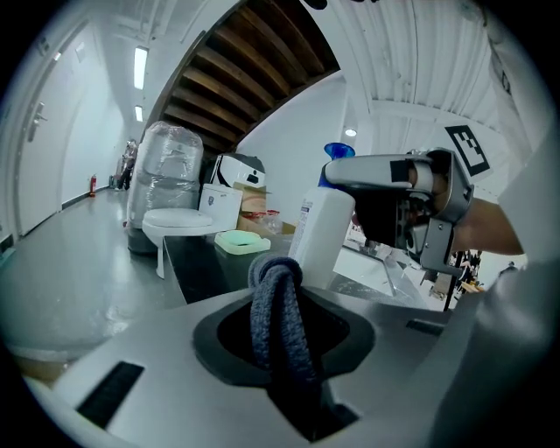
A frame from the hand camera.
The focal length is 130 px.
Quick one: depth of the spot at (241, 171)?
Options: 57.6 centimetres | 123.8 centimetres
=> 123.8 centimetres
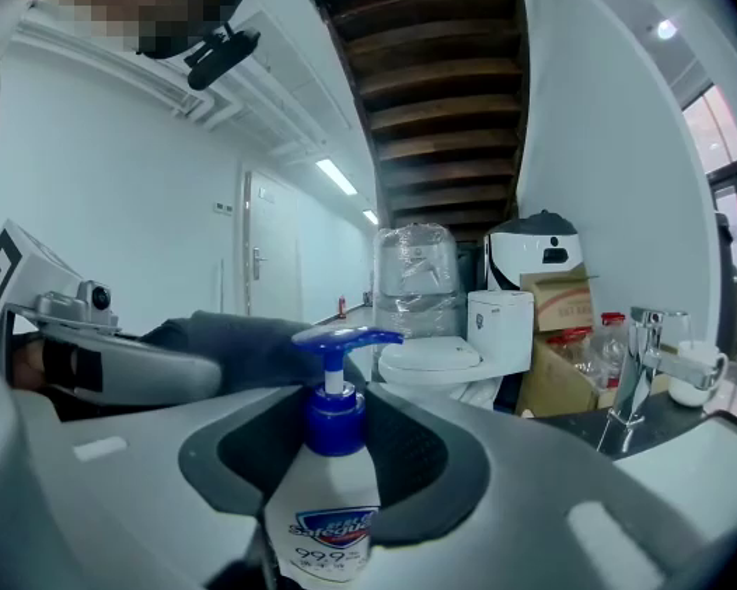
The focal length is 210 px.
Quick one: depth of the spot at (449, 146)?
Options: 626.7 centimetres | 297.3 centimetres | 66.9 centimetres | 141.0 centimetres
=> 141.0 centimetres
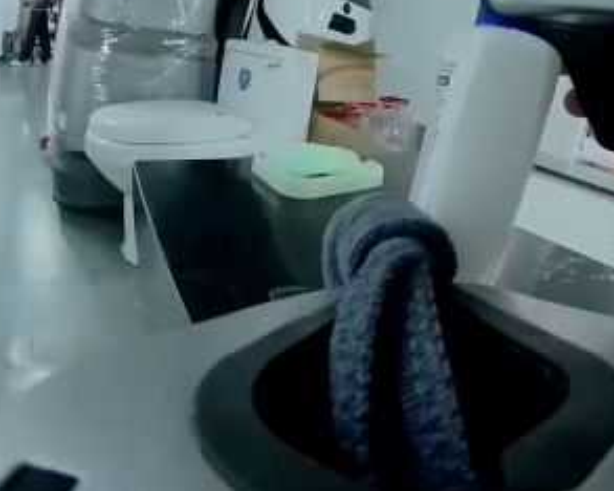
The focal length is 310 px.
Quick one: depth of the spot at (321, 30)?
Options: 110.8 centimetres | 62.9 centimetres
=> 110.8 centimetres
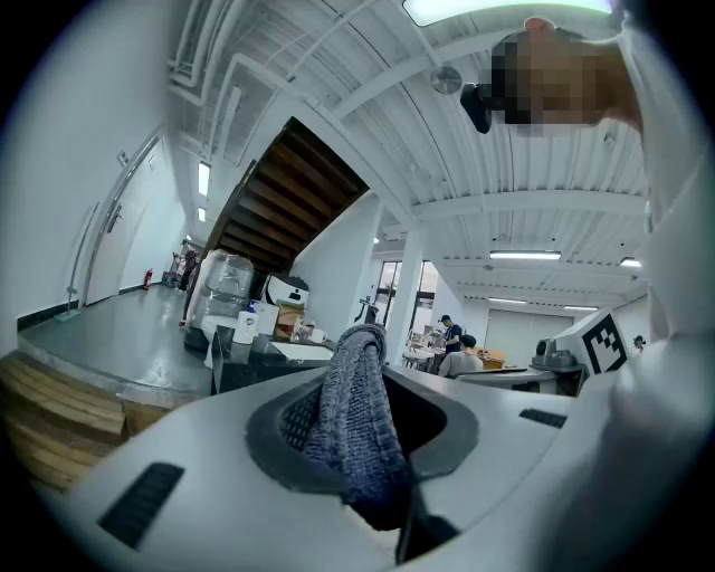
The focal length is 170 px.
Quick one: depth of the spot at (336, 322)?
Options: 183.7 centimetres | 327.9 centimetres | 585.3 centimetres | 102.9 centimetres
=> 183.7 centimetres
